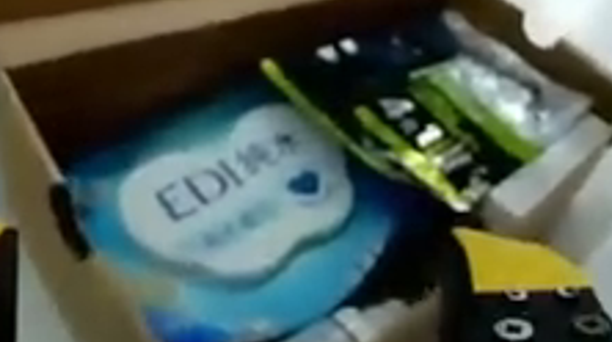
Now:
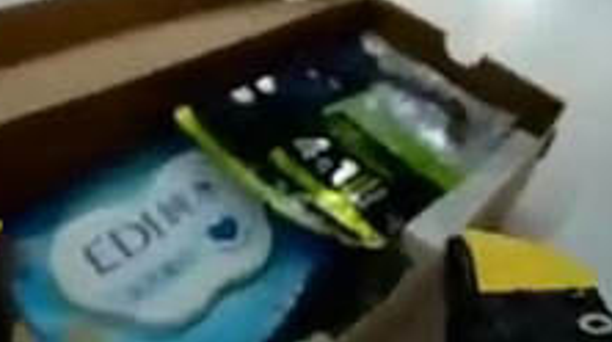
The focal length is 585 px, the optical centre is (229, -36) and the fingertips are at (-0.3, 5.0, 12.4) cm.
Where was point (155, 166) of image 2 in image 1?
[235, 116]
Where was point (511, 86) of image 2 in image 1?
[585, 73]
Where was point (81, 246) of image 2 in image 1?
[153, 191]
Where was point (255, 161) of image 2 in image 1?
[341, 117]
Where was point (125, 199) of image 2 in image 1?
[203, 146]
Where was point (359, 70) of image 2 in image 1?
[440, 42]
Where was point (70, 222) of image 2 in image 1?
[143, 165]
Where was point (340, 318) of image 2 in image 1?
[411, 288]
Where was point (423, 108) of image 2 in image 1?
[502, 84]
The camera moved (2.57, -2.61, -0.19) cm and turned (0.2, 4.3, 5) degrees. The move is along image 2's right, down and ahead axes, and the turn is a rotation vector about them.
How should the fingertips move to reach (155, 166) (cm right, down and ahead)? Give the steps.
Same point in image 1: (235, 116)
Lens distortion: too large to triangulate
Depth by eye ≈ 27.5 cm
Right of the camera ≈ -3.7 cm
Down from the camera ≈ 10.0 cm
Offset = (right, down, depth) - fingertips = (-3.7, 10.0, 27.5) - (-0.3, 5.0, 12.4) = (-3.4, 5.0, 15.1) cm
Between the fingers? no
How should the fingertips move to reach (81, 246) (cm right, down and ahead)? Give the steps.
Same point in image 1: (153, 191)
Lens distortion: too large to triangulate
Depth by eye ≈ 23.4 cm
Right of the camera ≈ -6.6 cm
Down from the camera ≈ 12.6 cm
Offset = (right, down, depth) - fingertips = (-6.6, 12.6, 23.4) - (-0.3, 5.0, 12.4) = (-6.3, 7.6, 11.0) cm
Between the fingers? no
